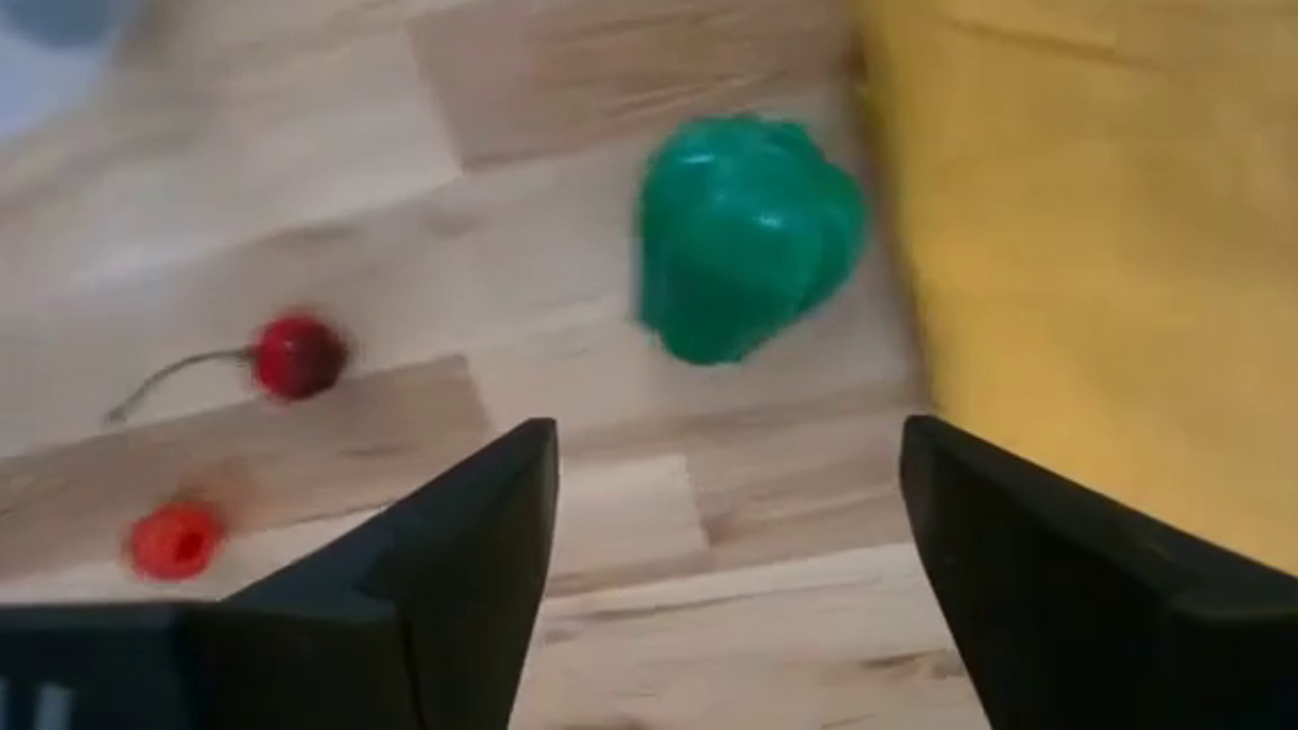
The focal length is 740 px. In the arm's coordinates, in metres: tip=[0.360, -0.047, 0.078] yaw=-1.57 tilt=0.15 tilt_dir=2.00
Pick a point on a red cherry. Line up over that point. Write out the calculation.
Red cherry: at (176, 537)
Spot straight below the gripper: (752, 324)
Offset right in the picture: about -0.167 m
Offset up in the picture: about -0.088 m
Picture right, in the arm's axes = (cos(yaw), sin(yaw)) = (cos(-1.57), sin(-1.57)) = (0.001, -1.000)
Picture up, in the arm's axes = (-sin(yaw), cos(yaw)) = (1.000, 0.001)
Move = offset right * picture right + offset up * picture up = -0.167 * (0.001, -1.000) + (-0.088) * (1.000, 0.001) = (-0.088, 0.167) m
Target = tip + move = (0.360, -0.047) + (-0.088, 0.167) = (0.272, 0.120) m
Length of the move = sqrt((-0.088)^2 + 0.167^2) = 0.189 m
Lined up to begin with (within 0.02 m)? 0.189 >= 0.02, so no
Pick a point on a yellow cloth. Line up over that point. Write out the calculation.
Yellow cloth: at (1128, 53)
Spot straight below the gripper: (752, 324)
Offset right in the picture: about 0.072 m
Offset up in the picture: about 0.051 m
Picture right, in the arm's axes = (cos(yaw), sin(yaw)) = (cos(-1.57), sin(-1.57)) = (0.001, -1.000)
Picture up, in the arm's axes = (-sin(yaw), cos(yaw)) = (1.000, 0.001)
Move = offset right * picture right + offset up * picture up = 0.072 * (0.001, -1.000) + 0.051 * (1.000, 0.001) = (0.051, -0.072) m
Target = tip + move = (0.360, -0.047) + (0.051, -0.072) = (0.411, -0.119) m
Length of the move = sqrt(0.051^2 + (-0.072)^2) = 0.088 m
Lined up to begin with (within 0.02 m)? 0.088 >= 0.02, so no
